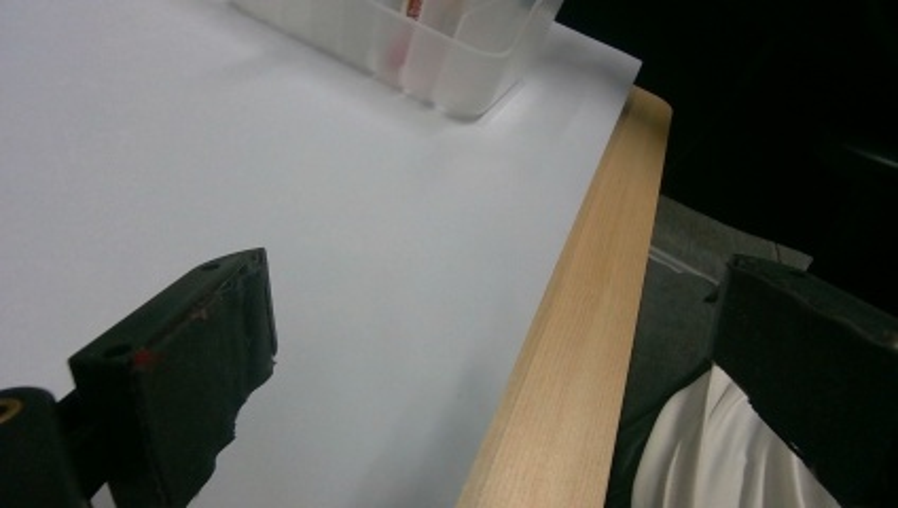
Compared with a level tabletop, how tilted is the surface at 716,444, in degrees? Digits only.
10
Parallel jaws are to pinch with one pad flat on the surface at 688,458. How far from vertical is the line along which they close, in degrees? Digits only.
56
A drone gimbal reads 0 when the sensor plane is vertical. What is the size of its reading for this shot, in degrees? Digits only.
44
